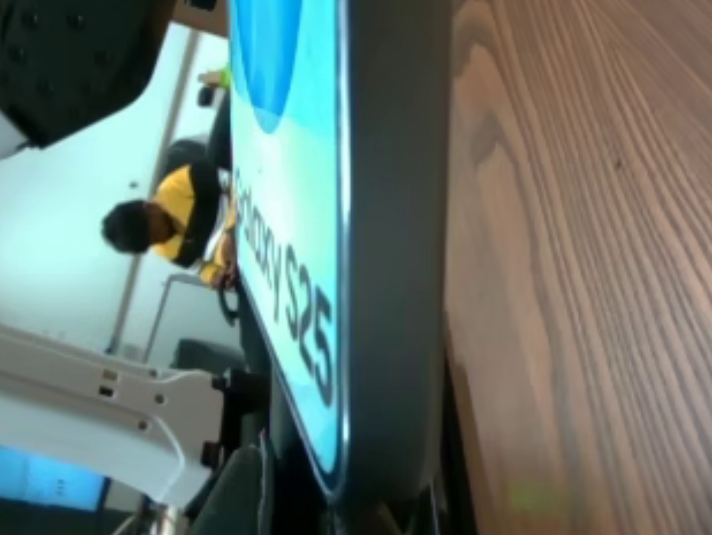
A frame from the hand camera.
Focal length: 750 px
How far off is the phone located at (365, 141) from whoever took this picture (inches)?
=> 2.1 in
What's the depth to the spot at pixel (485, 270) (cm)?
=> 52.1 cm
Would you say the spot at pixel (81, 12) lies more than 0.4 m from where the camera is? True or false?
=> false
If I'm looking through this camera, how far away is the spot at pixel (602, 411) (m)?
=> 0.373 m
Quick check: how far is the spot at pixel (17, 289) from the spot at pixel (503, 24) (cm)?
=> 298.3 cm
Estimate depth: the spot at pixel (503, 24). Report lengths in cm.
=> 57.9 cm
